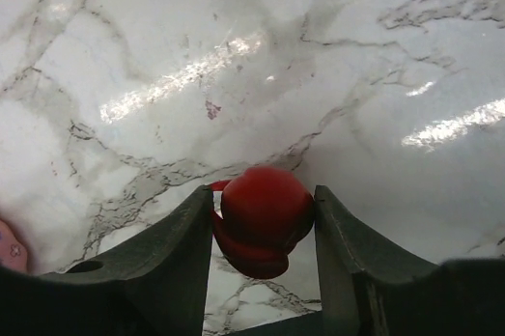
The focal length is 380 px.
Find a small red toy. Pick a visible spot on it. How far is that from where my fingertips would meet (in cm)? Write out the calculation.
Where the fingertips would meet: pixel (265, 197), depth ~ 14.9 cm
Small red toy: pixel (266, 205), depth ~ 13.0 cm
Forward = object depth - fingertip depth = 13.0 - 14.9 = -1.9 cm
Right of the fingertips ~ 0.1 cm
Down from the fingertips ~ 0.0 cm
Total distance = sqrt(forward**2 + right**2 + down**2) = sqrt((-1.9)**2 + 0.1**2 + 0.0**2) = 1.9 cm
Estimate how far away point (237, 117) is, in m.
0.169
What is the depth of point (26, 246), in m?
0.204
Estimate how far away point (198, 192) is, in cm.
13.8
